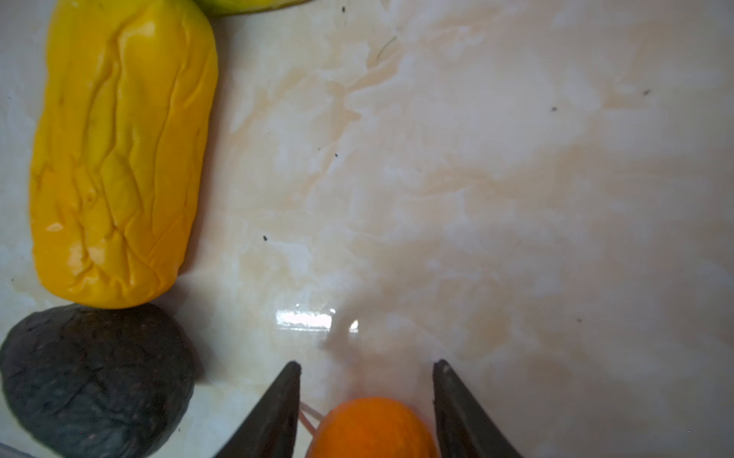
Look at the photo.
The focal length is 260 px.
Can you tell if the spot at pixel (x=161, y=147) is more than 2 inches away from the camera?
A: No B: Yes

B

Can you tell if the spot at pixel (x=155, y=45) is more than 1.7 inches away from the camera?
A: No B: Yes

B

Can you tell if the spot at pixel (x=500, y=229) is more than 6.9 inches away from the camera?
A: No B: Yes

A

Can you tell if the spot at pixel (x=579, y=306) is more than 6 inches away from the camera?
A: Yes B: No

B

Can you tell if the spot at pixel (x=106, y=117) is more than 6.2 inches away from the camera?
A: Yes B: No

B

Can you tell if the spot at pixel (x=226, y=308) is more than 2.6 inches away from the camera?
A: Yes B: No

A

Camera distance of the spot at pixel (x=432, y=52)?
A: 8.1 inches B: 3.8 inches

B

